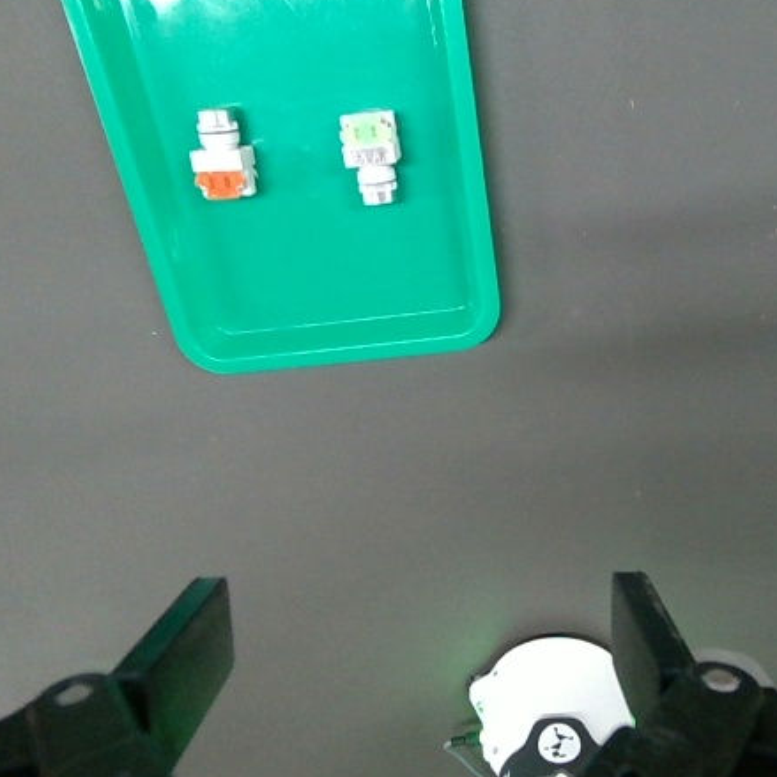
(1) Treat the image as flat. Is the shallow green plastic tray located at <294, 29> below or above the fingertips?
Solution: In the image, the shallow green plastic tray located at <294, 29> is above the fingertips.
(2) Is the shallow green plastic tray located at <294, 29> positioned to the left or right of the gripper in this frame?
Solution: From what I can see, left.
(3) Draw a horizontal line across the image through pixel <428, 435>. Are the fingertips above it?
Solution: No.
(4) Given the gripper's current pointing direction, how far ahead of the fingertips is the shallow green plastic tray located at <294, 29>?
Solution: I'd say 33.6 centimeters.
